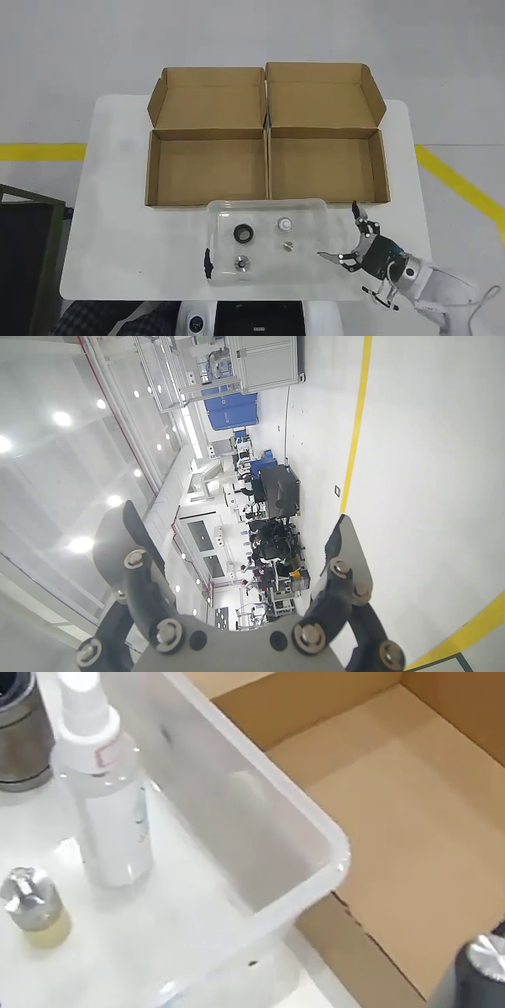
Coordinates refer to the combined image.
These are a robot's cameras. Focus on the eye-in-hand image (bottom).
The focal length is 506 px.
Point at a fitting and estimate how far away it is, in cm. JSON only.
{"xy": [33, 900], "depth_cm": 24.0}
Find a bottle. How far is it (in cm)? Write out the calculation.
Position in the image: (105, 788)
Edges: (66, 784), (139, 762)
Apparent size = sqrt((139 - 66)^2 + (784 - 762)^2) = 76 px
Physical size: about 3.3 cm
Distance = focal length * physical size / apparent size = 506 * 3.3 / 76 = 22.0 cm
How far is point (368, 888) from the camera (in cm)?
29.5
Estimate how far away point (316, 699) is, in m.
0.351
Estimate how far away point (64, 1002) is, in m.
0.255
